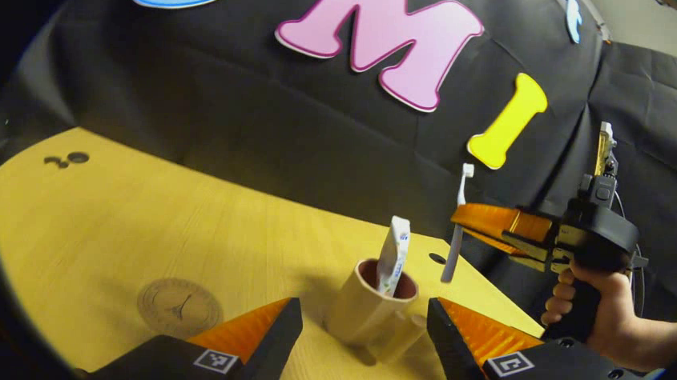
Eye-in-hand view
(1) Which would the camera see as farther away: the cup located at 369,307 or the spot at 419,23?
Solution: The spot at 419,23
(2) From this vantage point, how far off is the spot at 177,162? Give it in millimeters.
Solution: 444 millimeters
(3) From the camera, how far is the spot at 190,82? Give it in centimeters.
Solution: 36.2 centimeters
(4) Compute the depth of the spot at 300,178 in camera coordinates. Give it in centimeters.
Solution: 51.8 centimeters
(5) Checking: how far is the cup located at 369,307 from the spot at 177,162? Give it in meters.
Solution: 0.463 meters
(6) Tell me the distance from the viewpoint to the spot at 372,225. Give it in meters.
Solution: 0.593 meters
